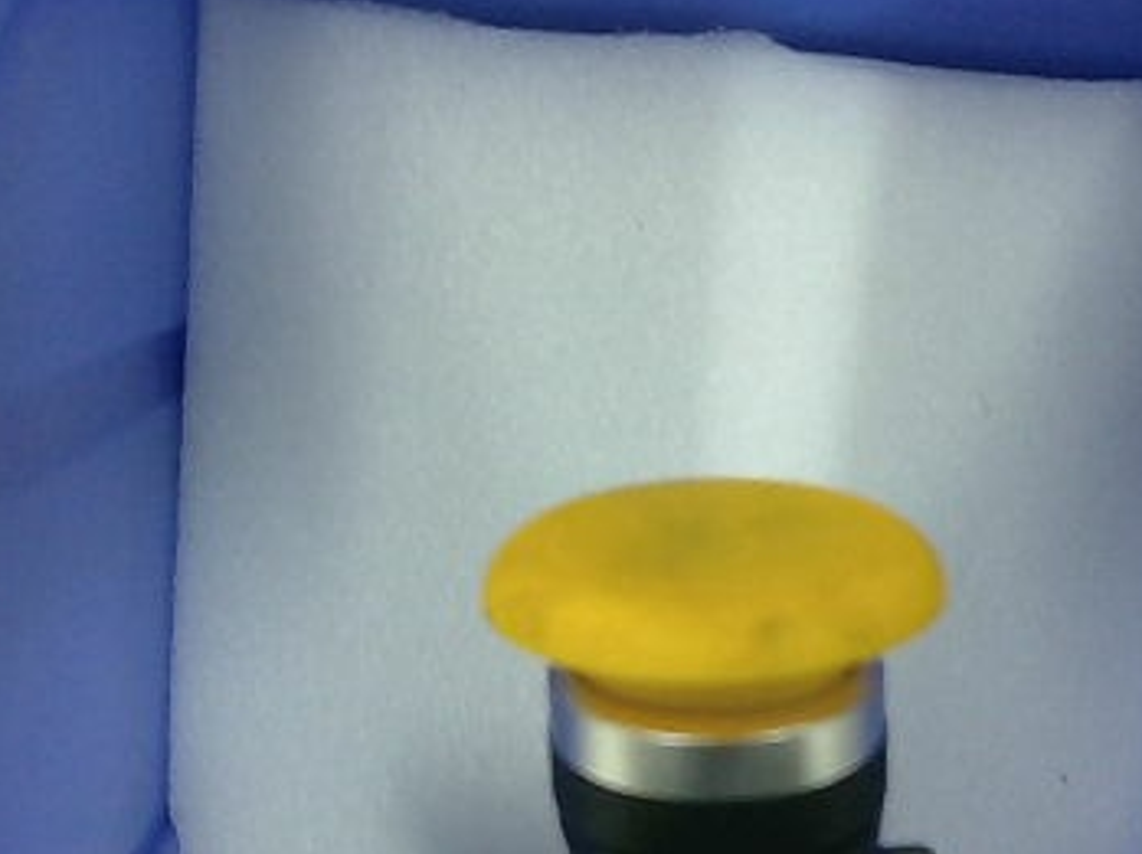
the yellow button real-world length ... 4.3 centimeters.
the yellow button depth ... 13.3 centimeters.
